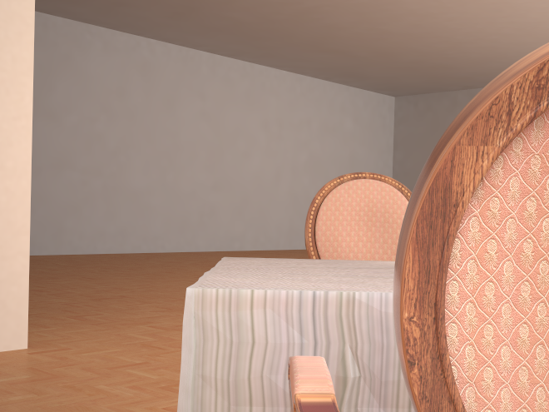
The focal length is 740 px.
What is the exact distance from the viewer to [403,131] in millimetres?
19326

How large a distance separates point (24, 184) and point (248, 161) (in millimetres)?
11711

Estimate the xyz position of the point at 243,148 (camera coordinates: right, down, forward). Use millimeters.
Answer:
(-652, -1210, 15713)

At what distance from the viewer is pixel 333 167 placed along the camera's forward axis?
17795 mm

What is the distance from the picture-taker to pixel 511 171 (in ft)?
1.63

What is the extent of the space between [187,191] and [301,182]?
3.31 m

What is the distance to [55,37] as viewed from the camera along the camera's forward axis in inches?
500

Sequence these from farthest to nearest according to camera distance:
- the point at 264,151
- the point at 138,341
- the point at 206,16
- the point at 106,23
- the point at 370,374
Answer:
the point at 264,151 → the point at 106,23 → the point at 206,16 → the point at 138,341 → the point at 370,374

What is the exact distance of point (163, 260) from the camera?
1186cm

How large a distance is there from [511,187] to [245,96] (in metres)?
15.4

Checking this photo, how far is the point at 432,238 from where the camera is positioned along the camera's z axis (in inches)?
19.7

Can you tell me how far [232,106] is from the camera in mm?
15489

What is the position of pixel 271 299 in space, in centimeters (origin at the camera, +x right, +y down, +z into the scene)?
(0, 13, 105)

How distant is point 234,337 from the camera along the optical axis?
105cm

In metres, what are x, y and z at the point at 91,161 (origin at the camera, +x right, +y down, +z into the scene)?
(-3.20, -0.77, 13.17)

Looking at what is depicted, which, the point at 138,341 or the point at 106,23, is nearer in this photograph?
the point at 138,341

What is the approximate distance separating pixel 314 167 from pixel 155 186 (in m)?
4.51

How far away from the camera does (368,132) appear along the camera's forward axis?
18741mm

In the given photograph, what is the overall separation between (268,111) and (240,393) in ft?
50.4

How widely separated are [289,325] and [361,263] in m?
0.68

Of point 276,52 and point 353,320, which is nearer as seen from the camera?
point 353,320

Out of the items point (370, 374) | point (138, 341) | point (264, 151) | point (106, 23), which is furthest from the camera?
point (264, 151)

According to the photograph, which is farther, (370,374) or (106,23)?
(106,23)
